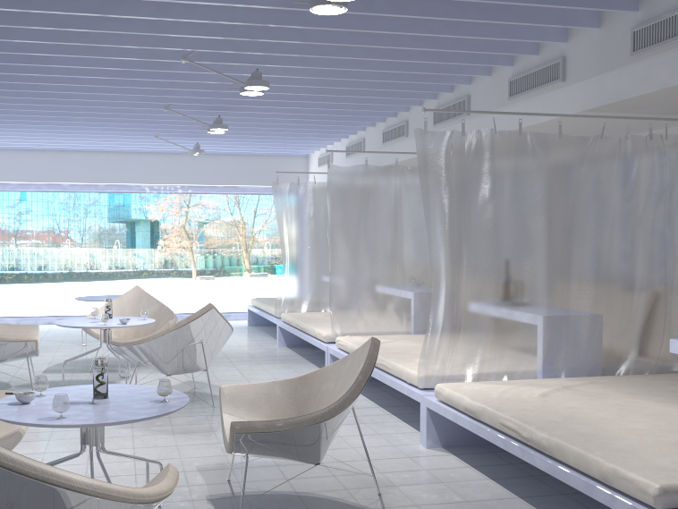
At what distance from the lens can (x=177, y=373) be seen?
583 cm

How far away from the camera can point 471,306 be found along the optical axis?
4.77m

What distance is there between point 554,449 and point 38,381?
7.23 ft

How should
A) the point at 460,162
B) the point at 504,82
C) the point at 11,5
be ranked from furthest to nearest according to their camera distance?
the point at 504,82, the point at 460,162, the point at 11,5

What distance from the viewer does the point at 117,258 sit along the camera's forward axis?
506 inches

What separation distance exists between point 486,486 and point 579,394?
739mm

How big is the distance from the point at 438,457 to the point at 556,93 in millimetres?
2455

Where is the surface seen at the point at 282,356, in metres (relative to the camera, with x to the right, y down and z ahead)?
(-0.59, 1.06, 8.20)

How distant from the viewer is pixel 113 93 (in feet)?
22.0

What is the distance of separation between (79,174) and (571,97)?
781 cm

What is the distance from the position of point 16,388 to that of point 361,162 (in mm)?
4669

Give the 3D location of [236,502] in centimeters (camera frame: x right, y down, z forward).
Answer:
(-48, 115, 364)

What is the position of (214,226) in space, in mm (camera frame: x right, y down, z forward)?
(-2102, -467, 13279)

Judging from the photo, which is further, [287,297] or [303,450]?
[287,297]

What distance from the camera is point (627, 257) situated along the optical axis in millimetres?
5057

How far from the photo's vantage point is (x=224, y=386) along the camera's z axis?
4018 millimetres

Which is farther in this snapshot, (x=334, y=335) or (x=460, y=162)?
(x=334, y=335)

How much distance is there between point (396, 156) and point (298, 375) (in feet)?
8.25

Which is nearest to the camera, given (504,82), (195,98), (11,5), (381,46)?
(11,5)

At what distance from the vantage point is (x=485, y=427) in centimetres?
392

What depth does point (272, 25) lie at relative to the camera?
4603 mm

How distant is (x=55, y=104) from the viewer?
7235mm

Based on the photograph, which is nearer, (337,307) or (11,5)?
(11,5)
